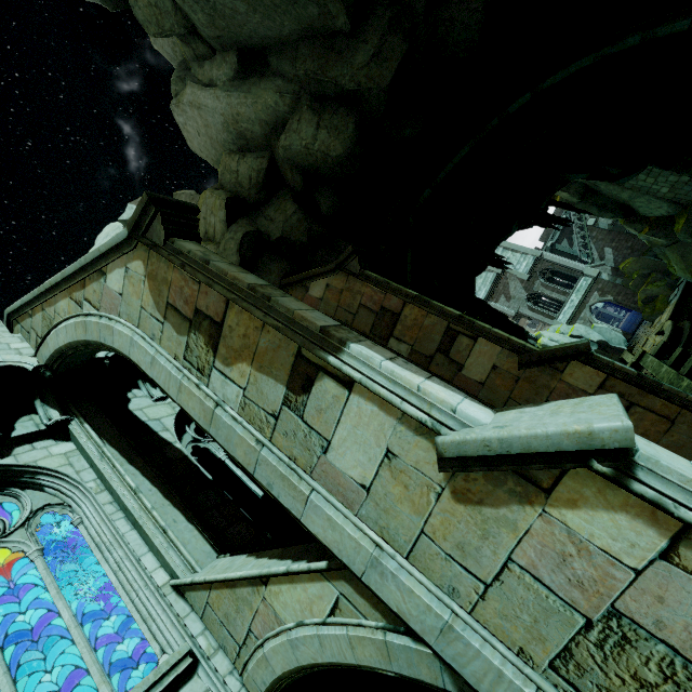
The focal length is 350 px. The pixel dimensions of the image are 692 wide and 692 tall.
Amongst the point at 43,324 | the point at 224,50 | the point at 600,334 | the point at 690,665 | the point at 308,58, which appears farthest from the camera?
the point at 600,334

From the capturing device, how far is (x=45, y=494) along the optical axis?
714cm

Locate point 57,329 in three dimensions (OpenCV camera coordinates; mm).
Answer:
(-6262, -364, 7520)

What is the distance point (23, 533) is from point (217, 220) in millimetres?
10141

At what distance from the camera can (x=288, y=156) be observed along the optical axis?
10.6m

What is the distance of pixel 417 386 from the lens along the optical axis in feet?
11.0

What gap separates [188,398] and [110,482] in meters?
3.88

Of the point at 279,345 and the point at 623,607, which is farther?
the point at 279,345

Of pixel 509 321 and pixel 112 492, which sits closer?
pixel 112 492

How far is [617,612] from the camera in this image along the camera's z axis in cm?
255

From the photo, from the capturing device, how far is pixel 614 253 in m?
39.7

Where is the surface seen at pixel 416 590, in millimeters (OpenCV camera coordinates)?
(690, 2386, 3371)

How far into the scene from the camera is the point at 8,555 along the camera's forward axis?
9.96m

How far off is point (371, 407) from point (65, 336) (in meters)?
7.34

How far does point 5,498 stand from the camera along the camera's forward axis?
6.84 meters

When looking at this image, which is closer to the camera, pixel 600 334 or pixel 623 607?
pixel 623 607

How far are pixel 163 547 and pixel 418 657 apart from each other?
197 inches

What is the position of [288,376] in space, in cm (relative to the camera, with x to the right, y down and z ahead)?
(-69, 37, 410)

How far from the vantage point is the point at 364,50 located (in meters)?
8.49

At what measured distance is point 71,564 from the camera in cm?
909

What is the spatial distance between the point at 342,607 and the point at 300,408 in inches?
93.9

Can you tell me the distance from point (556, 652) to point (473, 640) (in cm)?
66

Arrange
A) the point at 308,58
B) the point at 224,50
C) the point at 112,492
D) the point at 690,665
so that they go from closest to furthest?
the point at 690,665 → the point at 112,492 → the point at 308,58 → the point at 224,50
